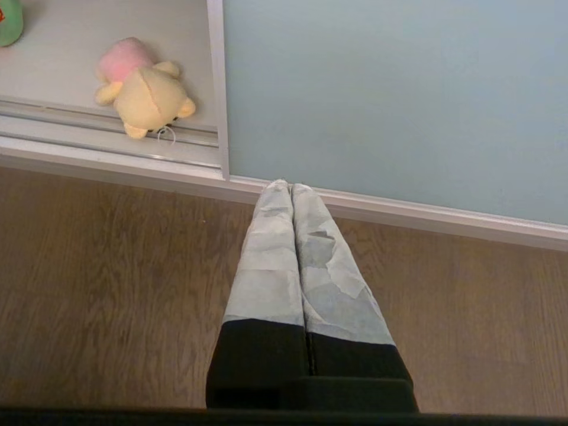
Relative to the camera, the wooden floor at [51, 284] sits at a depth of 63.7 cm.
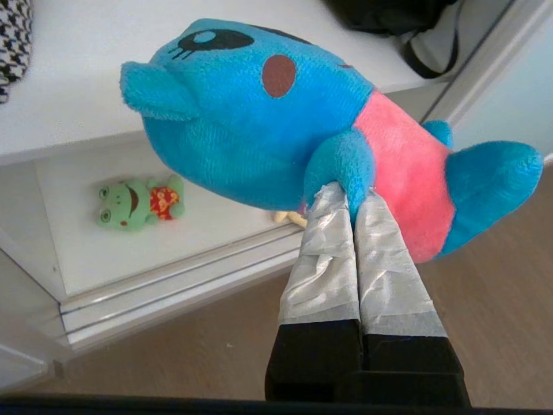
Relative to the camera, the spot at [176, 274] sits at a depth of 88.0 cm.
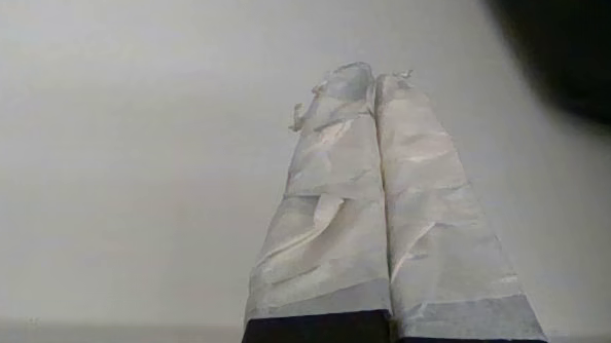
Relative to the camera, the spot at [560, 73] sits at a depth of 40.3 cm.
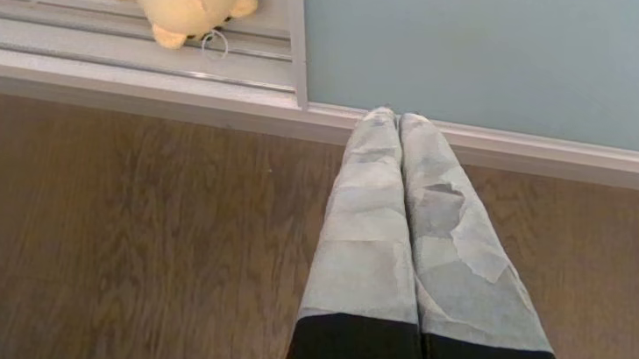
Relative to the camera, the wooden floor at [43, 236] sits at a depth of 69.7 cm.
